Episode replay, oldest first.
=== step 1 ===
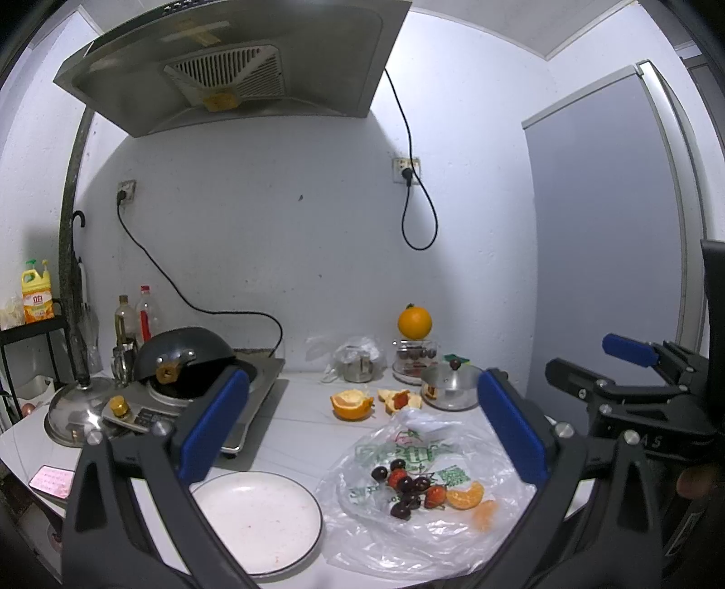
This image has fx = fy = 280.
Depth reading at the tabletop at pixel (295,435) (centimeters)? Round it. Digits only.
49
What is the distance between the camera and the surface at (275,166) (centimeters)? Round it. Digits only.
78
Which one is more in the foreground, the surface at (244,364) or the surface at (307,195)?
surface at (244,364)
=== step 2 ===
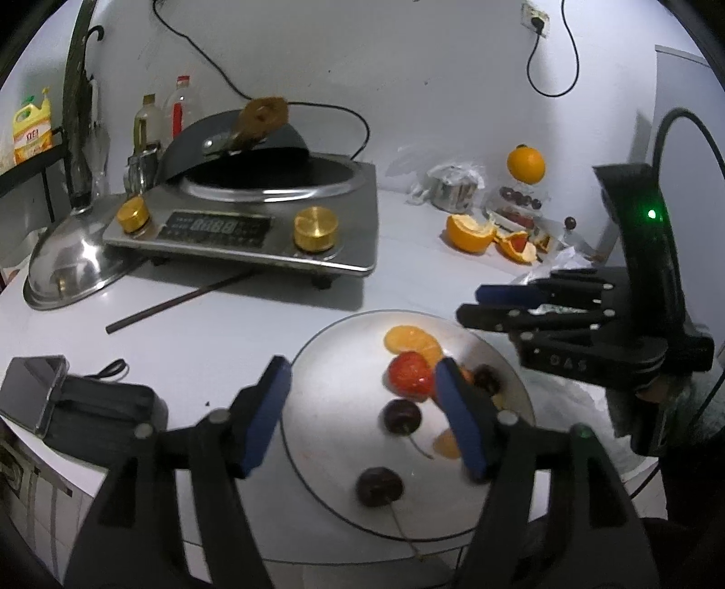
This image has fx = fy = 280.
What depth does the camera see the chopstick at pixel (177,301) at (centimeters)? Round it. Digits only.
25
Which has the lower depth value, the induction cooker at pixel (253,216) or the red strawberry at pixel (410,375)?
red strawberry
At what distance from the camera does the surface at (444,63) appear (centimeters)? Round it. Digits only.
47
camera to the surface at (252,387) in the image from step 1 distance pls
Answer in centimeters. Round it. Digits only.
51
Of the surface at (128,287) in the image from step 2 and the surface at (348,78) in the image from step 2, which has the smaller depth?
surface at (128,287) in the image from step 2
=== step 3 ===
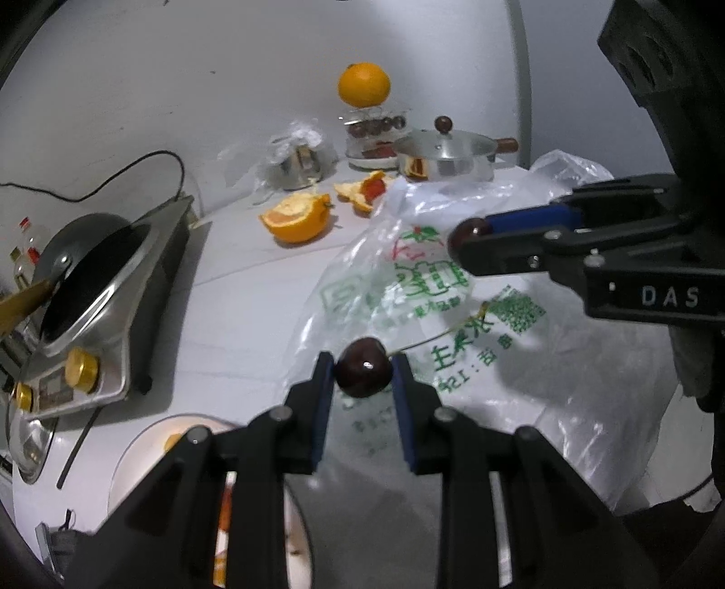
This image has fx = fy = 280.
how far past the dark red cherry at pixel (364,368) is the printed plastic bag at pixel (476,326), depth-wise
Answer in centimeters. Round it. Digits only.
10
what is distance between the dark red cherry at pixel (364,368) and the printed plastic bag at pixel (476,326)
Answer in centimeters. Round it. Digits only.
14
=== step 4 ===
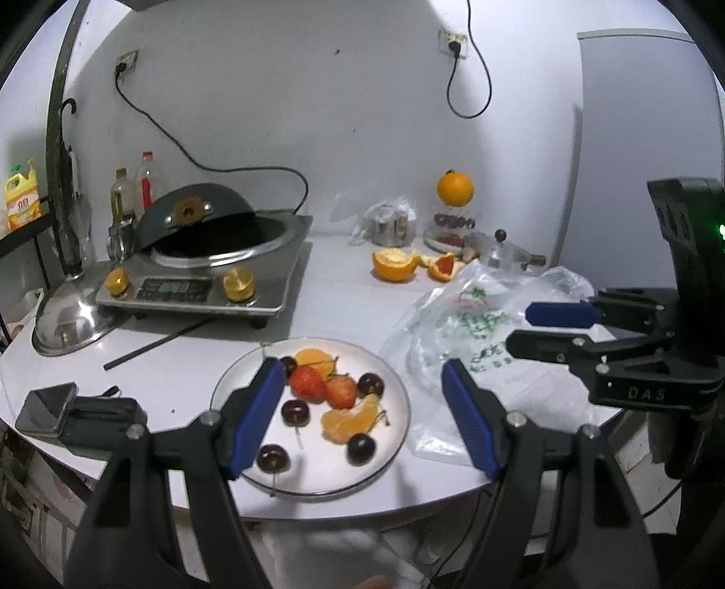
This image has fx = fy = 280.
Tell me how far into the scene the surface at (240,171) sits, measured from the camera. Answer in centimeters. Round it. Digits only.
65
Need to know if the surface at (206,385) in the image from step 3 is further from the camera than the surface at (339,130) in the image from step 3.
no
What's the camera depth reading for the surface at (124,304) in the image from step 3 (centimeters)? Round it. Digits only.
20
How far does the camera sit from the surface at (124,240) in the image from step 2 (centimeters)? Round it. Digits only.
22
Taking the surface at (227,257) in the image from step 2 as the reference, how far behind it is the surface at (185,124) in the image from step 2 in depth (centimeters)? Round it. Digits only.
22
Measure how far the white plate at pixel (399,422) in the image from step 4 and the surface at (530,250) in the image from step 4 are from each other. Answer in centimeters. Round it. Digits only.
96
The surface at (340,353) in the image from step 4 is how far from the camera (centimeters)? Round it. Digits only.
31
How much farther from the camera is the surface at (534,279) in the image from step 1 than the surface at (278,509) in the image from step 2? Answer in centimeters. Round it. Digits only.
81
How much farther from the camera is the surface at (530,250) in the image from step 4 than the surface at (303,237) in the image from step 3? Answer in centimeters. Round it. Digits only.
58
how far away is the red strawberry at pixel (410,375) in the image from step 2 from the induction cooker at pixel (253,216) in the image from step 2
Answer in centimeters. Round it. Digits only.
21
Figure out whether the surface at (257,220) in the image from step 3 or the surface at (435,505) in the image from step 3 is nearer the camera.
surface at (435,505) in the image from step 3
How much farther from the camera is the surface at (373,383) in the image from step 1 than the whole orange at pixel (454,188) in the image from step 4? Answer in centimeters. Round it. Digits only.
15
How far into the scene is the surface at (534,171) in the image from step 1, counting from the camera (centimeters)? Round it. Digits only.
67
